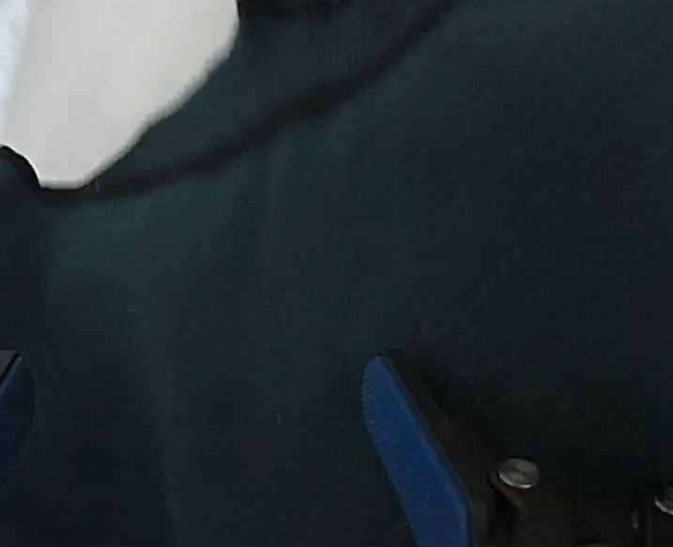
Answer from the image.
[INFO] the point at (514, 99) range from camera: 12.6 centimetres.
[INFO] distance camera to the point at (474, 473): 8.8 centimetres.
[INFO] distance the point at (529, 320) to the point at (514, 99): 4.9 centimetres.
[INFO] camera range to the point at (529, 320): 11.8 centimetres.
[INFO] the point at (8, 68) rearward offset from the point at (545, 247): 78.8 centimetres.
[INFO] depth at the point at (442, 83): 14.0 centimetres.
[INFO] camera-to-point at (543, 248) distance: 11.9 centimetres.
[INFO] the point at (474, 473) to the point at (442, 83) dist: 9.5 centimetres.
